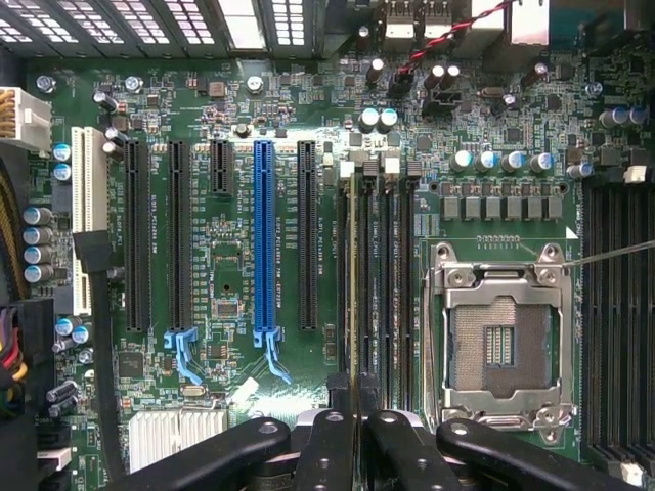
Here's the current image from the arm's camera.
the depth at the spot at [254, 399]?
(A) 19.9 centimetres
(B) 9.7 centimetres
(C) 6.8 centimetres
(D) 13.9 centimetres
(A) 19.9 centimetres

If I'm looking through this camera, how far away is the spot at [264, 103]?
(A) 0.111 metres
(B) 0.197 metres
(B) 0.197 metres

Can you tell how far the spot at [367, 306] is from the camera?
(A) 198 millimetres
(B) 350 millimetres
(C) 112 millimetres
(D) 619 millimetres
(A) 198 millimetres

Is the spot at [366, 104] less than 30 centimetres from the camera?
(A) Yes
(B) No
(A) Yes

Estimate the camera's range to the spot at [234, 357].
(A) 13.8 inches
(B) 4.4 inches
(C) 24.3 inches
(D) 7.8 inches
(D) 7.8 inches

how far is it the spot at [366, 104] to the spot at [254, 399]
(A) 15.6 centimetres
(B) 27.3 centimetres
(A) 15.6 centimetres

